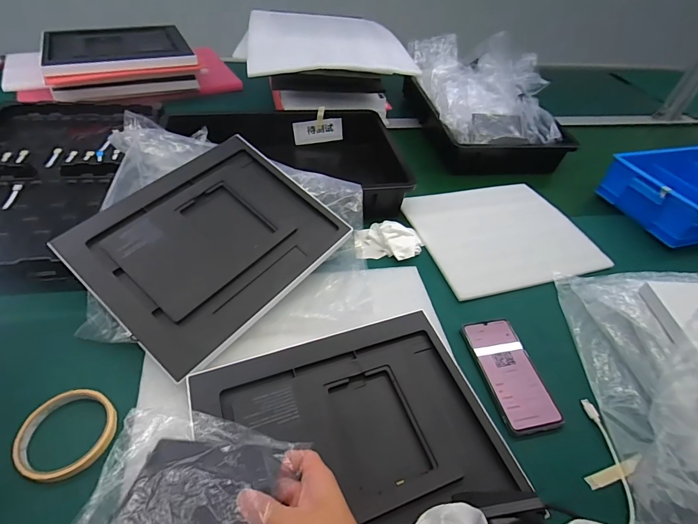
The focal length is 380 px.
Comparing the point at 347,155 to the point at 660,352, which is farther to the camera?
the point at 347,155

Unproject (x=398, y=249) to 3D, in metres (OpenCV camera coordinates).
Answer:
(0.079, -0.020, 0.598)

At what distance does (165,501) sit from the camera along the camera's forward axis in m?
0.291

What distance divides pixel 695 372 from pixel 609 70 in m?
1.134

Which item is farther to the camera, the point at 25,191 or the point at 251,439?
the point at 25,191

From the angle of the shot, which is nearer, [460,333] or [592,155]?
[460,333]

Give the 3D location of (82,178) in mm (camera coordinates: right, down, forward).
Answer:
(-447, -141, 634)

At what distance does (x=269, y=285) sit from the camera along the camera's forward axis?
19.45 inches

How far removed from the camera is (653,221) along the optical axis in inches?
26.17

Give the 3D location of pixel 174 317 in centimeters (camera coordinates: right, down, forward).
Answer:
(-20.8, 6.5, 44.7)

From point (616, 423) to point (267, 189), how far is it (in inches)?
21.33

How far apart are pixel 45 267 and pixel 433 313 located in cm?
52.2

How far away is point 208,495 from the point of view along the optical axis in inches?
11.10

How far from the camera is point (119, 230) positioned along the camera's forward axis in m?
0.484

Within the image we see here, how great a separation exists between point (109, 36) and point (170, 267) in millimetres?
756

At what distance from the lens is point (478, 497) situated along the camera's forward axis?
0.325 meters

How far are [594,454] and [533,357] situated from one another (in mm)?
119

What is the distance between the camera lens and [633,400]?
0.453 meters

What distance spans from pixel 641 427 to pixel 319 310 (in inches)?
15.73

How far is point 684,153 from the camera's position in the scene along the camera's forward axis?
701 millimetres

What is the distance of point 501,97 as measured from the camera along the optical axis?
796 mm

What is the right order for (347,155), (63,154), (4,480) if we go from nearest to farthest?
(4,480) < (63,154) < (347,155)

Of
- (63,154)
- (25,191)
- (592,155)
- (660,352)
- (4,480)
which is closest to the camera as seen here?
(4,480)
